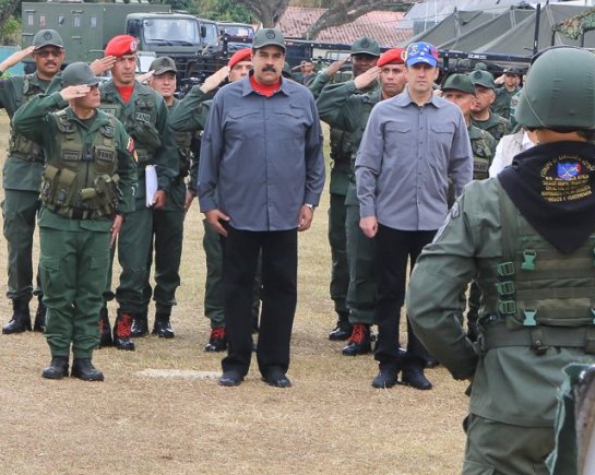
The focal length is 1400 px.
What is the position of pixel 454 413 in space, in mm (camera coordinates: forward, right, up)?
(7719, 865, -967)

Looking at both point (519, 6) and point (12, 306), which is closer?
point (12, 306)

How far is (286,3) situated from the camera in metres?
48.1

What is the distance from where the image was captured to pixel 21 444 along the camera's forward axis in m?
6.82

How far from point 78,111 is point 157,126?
1317 mm

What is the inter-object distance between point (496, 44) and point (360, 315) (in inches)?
589

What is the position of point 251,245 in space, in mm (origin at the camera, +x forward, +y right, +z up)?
(8093, -264, -44)

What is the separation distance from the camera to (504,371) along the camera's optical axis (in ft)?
12.7

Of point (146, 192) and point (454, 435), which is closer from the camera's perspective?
point (454, 435)

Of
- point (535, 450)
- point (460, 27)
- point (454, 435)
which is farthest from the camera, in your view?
point (460, 27)

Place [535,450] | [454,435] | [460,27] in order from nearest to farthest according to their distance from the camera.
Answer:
1. [535,450]
2. [454,435]
3. [460,27]

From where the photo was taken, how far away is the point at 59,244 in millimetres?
8022

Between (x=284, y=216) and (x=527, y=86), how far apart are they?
4232mm

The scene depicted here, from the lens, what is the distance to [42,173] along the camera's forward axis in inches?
372

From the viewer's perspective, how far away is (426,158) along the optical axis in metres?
8.09

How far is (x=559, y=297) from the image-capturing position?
3.86 meters

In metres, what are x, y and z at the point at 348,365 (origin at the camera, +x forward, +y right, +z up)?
(9.04, 0.33, -0.82)

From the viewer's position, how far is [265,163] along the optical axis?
798 cm

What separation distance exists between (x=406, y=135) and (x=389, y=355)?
129 cm

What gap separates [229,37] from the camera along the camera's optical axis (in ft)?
89.8

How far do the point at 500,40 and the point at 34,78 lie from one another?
15.2m

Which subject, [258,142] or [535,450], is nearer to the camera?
[535,450]

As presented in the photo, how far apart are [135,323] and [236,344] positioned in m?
1.80
